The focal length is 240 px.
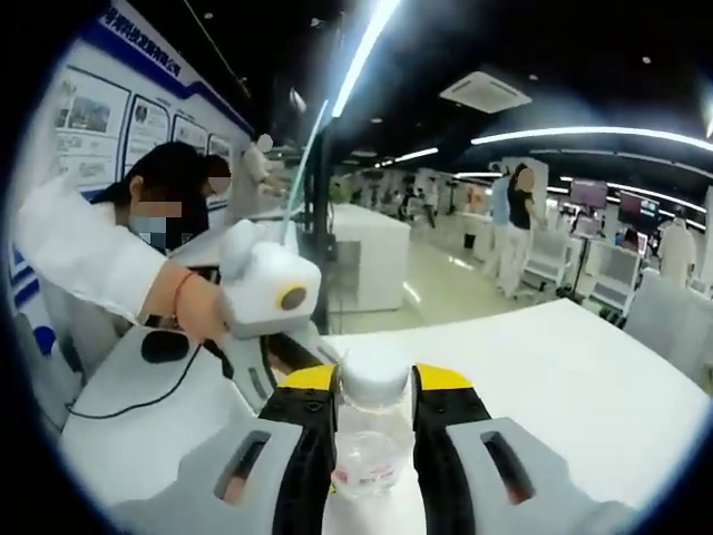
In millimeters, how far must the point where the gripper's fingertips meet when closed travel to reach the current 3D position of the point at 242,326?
103

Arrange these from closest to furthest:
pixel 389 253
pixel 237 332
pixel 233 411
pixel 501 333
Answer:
pixel 237 332 → pixel 233 411 → pixel 501 333 → pixel 389 253

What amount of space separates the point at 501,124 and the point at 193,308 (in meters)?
4.952

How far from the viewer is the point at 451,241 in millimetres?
4756

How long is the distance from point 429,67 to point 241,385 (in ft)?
11.150

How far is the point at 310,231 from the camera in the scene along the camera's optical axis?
51.1 centimetres

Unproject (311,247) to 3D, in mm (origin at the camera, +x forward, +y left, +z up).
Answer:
(501, 126, 27)

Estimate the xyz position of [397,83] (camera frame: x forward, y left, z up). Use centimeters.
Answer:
(273.6, -40.8, 261.6)

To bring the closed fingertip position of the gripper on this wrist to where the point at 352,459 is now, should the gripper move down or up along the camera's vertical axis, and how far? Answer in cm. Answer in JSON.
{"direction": "down", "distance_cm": 15.1}

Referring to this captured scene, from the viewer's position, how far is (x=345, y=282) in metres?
1.864

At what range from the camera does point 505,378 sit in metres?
0.295

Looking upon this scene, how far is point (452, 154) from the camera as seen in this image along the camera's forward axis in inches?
187.58

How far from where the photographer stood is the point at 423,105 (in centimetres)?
339.2

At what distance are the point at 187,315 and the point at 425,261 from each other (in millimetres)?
3722

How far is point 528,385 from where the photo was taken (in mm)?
270

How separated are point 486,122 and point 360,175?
9.458 feet

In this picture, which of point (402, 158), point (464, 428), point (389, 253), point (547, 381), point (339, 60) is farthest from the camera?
point (402, 158)

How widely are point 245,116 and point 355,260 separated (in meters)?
3.959

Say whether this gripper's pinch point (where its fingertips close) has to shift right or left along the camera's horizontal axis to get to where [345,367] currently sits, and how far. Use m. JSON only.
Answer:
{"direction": "left", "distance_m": 0.023}

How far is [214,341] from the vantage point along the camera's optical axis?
0.161 metres

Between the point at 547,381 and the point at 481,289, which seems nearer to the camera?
the point at 547,381

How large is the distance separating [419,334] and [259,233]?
35.2 centimetres

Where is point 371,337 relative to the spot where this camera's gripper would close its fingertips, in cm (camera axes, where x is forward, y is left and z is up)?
(28.1, 0.7, -8.3)

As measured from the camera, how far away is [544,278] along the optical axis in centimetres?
198.8

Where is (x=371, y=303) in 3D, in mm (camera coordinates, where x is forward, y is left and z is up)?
(1965, -18, -364)

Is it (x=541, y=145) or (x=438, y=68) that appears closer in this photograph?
(x=438, y=68)

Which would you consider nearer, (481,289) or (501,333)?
(501,333)
